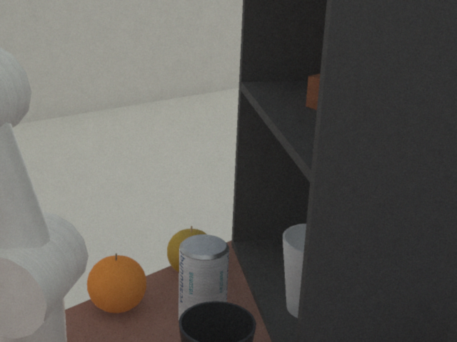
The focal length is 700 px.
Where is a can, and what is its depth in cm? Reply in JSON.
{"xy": [202, 271], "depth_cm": 89.8}
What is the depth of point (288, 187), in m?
1.139
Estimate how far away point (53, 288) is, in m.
0.670
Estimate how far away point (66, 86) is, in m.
4.377
